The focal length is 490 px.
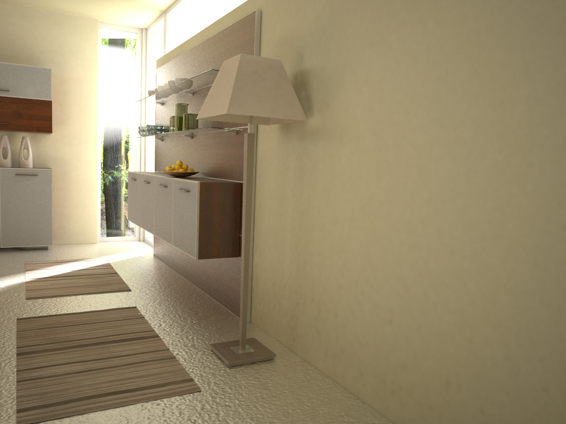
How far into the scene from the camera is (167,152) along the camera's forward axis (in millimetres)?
5466

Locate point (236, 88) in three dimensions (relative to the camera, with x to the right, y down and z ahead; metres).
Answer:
(-0.25, -0.67, 2.63)

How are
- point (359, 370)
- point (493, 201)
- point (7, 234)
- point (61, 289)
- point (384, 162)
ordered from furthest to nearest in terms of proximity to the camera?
point (7, 234)
point (61, 289)
point (359, 370)
point (384, 162)
point (493, 201)

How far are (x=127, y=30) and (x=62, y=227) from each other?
283 cm

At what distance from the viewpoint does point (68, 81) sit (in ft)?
20.9

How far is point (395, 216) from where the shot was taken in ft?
7.41

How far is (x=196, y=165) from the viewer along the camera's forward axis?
181 inches

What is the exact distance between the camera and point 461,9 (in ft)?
6.28

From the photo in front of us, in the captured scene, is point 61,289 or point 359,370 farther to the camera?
point 61,289

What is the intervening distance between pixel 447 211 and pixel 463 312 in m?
0.40

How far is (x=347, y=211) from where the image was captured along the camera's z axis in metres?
2.58

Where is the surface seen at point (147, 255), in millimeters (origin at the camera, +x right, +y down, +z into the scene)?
(-1671, 541, 6035)

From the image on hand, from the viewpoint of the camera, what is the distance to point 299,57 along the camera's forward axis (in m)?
3.00

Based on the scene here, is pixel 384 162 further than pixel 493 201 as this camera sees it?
Yes

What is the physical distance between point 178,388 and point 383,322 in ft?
3.65

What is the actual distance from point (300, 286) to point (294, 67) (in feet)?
4.46

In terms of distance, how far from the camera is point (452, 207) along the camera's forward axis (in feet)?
6.44

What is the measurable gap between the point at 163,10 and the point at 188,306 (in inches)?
151

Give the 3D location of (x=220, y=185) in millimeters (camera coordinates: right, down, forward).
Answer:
(-458, -193, 3609)

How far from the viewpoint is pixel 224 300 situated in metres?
4.02

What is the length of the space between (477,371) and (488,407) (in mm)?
131

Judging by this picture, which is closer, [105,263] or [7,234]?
[105,263]

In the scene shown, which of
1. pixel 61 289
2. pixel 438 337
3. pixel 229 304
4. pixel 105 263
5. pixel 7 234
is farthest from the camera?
pixel 7 234
